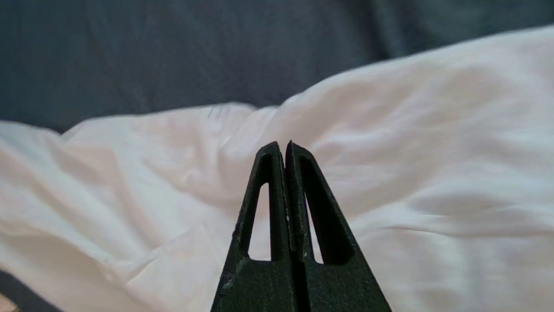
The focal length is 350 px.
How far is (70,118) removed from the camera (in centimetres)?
32.6

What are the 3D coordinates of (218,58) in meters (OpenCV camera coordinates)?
(-0.047, -0.076, 0.275)

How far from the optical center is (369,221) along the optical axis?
0.532ft

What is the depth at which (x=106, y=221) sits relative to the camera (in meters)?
0.247

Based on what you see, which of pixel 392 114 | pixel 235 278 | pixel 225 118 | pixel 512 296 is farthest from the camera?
pixel 225 118

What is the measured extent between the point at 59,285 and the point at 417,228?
244mm

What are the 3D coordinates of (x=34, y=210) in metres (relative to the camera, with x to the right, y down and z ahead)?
(-0.201, 0.045, 0.273)

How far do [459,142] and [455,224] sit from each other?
0.036 meters

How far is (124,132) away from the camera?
28.3cm

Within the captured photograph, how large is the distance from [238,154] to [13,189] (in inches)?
9.12

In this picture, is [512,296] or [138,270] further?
[138,270]

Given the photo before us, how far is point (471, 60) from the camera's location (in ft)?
0.545

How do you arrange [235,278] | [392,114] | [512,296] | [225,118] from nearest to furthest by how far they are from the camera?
[235,278]
[512,296]
[392,114]
[225,118]

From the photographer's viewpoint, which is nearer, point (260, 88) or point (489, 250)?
point (489, 250)

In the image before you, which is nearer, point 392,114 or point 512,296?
point 512,296

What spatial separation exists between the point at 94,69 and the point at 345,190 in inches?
11.47

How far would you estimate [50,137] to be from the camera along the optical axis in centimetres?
31.1

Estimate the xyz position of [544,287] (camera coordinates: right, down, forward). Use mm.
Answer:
(89, 44, 120)

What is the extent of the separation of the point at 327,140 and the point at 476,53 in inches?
3.06

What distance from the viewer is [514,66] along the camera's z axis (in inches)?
6.23

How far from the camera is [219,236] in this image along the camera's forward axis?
0.701 feet

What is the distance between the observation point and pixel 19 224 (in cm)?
26.9

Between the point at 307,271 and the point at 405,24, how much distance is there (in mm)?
180
